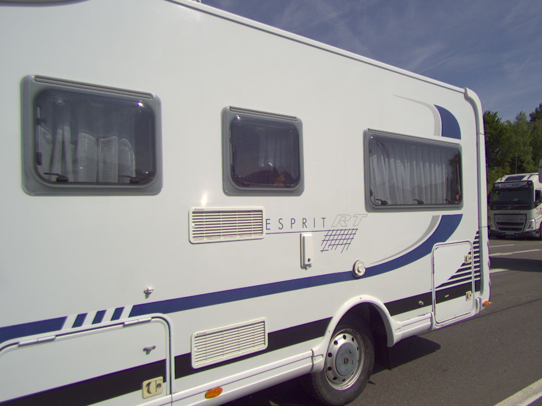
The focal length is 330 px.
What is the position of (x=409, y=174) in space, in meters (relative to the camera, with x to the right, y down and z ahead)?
(1.25, -0.25, 3.03)

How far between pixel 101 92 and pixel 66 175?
16.3 inches

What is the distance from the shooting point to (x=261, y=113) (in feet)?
6.59

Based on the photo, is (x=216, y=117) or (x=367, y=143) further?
(x=367, y=143)

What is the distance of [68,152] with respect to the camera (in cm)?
156

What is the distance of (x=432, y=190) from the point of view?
3.21 m

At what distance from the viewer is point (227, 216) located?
1947 millimetres

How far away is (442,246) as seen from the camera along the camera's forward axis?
3.08m

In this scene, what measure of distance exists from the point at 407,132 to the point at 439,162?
72 centimetres

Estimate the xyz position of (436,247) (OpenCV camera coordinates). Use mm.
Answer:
(1503, 390, 3023)

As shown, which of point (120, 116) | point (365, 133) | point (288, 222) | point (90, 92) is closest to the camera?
point (90, 92)

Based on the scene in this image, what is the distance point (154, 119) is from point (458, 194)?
2.93 meters

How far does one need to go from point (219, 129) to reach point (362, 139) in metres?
1.16

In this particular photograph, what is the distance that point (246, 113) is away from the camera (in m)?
1.99

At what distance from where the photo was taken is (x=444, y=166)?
3338 mm

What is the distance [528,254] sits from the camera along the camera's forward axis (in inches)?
454

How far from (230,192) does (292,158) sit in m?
0.51

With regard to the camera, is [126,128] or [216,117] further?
[216,117]

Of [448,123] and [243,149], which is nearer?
[448,123]

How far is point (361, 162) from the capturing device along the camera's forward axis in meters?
2.51

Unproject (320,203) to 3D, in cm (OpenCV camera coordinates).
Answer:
(34, 0, 228)

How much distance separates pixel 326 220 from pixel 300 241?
26 cm

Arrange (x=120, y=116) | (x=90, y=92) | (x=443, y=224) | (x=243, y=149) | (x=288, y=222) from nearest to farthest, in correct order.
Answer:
1. (x=90, y=92)
2. (x=120, y=116)
3. (x=288, y=222)
4. (x=443, y=224)
5. (x=243, y=149)
